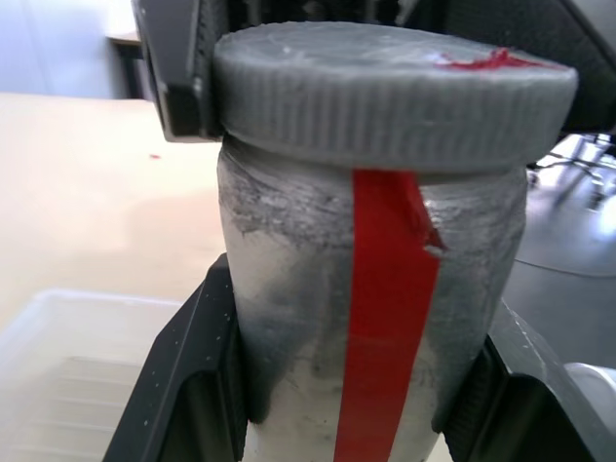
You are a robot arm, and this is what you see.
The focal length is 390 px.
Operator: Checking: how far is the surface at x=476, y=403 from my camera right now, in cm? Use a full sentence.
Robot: The depth of the surface at x=476, y=403 is 6.2 cm.
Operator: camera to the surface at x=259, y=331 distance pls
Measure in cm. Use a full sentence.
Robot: The surface at x=259, y=331 sits 6.0 cm from the camera.
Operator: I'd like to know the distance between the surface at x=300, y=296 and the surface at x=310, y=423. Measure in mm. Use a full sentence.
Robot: The real-world distance between the surface at x=300, y=296 and the surface at x=310, y=423 is approximately 25 mm.
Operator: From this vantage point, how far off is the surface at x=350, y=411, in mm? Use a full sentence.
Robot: The z-distance from the camera to the surface at x=350, y=411 is 61 mm.
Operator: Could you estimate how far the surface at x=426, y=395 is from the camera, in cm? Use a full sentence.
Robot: The surface at x=426, y=395 has a depth from the camera of 6.1 cm.
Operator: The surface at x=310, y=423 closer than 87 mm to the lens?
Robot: yes
